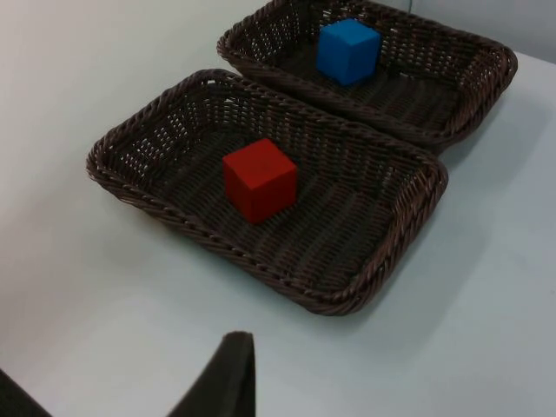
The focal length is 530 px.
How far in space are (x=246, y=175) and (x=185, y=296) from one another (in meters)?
0.116

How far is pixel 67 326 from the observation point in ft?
1.425

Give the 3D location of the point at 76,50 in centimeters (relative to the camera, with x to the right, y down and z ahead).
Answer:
(-26.7, -23.1, 71.2)

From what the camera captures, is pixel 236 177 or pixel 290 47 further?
pixel 290 47

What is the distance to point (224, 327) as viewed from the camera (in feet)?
1.412

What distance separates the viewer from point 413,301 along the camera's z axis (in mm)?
445

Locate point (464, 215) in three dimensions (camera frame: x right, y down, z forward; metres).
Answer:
(0.179, -0.008, 0.508)

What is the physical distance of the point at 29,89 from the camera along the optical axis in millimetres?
654

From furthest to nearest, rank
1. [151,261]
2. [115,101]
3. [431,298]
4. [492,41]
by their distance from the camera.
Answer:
[115,101] > [492,41] > [151,261] > [431,298]

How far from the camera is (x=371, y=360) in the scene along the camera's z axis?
41.0 cm

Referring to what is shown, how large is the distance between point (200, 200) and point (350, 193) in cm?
14.5

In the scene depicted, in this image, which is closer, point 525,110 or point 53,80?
point 525,110

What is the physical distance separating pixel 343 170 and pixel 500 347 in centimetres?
20.9

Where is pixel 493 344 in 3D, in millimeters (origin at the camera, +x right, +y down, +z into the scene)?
(170, 95, 418)

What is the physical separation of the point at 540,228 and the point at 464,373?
0.575 feet

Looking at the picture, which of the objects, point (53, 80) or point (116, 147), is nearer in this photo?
point (116, 147)

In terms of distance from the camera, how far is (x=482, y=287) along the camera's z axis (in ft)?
1.486

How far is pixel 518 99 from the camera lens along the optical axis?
0.626 metres

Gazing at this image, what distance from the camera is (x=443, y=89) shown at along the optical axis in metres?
0.611

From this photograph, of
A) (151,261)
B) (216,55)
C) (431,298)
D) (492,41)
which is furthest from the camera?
(216,55)

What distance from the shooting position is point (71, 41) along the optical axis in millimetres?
727

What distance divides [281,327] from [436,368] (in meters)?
0.123

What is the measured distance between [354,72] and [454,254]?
0.247 metres
